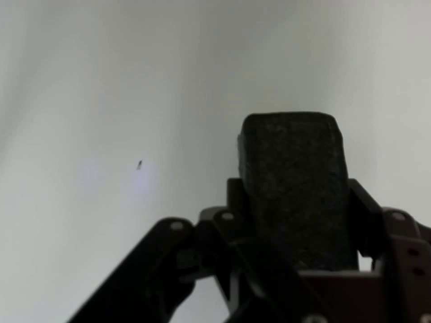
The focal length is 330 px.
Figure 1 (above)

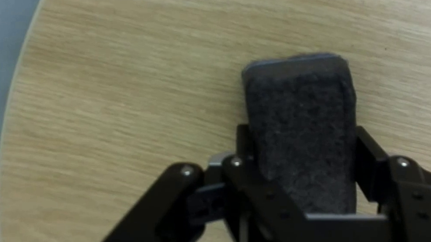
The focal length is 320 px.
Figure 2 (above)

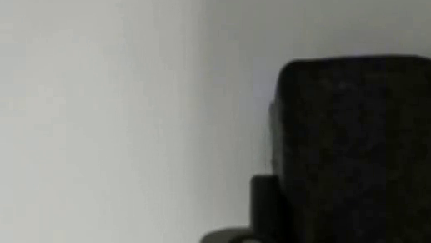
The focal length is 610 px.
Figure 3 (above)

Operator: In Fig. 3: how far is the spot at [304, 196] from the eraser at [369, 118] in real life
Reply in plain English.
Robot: They're about 2.7 cm apart.
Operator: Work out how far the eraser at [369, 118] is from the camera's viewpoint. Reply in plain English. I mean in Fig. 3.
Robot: Depth: 15.1 cm.
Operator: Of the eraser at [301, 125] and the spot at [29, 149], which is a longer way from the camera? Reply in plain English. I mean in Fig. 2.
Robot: The spot at [29, 149] is the more distant one.
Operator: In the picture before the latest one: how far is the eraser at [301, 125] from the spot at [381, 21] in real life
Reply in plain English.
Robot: Close to 6.3 cm.
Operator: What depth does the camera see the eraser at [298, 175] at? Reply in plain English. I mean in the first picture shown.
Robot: 14.5 cm.
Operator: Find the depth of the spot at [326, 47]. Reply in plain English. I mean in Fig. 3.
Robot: It's about 21.4 cm away.
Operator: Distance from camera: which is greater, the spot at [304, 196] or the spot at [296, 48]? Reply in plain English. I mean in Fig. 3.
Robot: I'd go with the spot at [296, 48].
